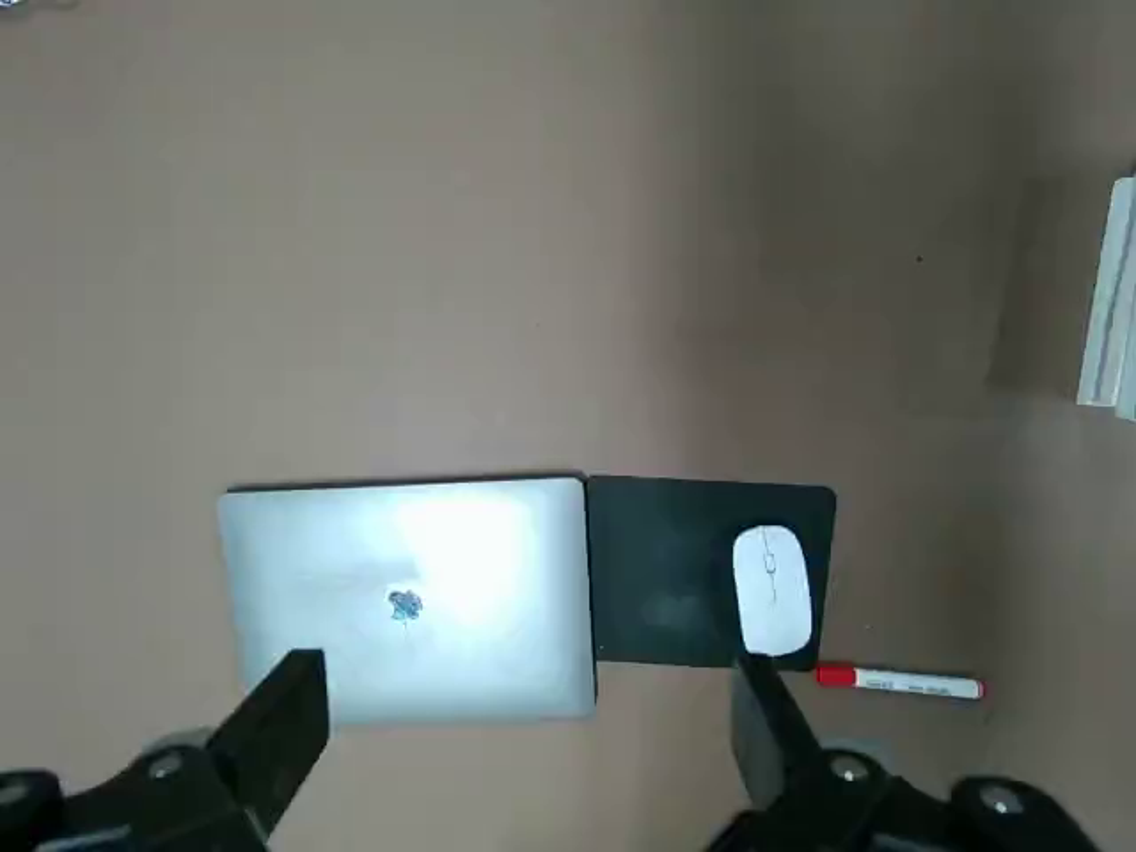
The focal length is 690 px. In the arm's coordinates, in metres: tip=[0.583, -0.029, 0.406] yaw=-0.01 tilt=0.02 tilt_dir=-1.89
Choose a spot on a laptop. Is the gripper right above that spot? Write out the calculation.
Laptop: pixel (439, 593)
Where the gripper would land: (572, 424)
Gap right in the image ≈ -0.113 m
Gap up in the image ≈ -0.141 m
Image right, in the arm's axes = (cos(yaw), sin(yaw)) = (cos(-0.01), sin(-0.01)) = (1.000, -0.010)
Image up, in the arm's axes = (-sin(yaw), cos(yaw)) = (0.010, 1.000)
Move = gap right × image right + gap up × image up = -0.113 × (1.000, -0.010) + (-0.141) × (0.010, 1.000) = (-0.114, -0.140) m
Target = tip + move = (0.583, -0.029) + (-0.114, -0.140) = (0.469, -0.169) m
Distance to move = √((-0.114)² + (-0.140)²) = 0.181 m
Lined up (within 0.02 m)? 0.181 ≥ 0.02, so no
